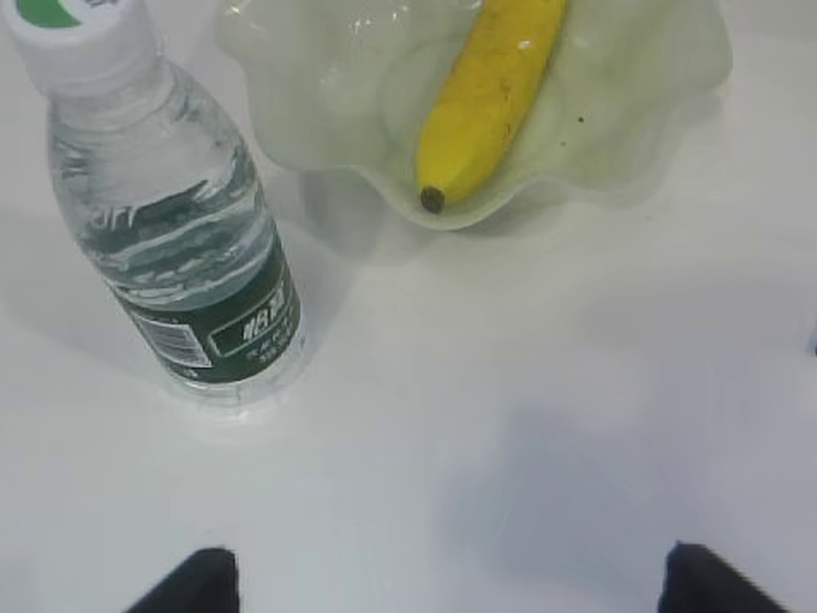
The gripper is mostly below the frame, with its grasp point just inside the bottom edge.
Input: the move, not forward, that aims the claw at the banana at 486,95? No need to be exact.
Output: 1 inch to the right, then 2 inches up
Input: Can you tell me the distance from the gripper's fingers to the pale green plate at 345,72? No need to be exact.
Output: roughly 14 inches
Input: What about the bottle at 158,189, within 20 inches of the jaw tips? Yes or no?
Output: yes
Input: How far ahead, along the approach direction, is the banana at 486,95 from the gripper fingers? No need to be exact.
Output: roughly 11 inches
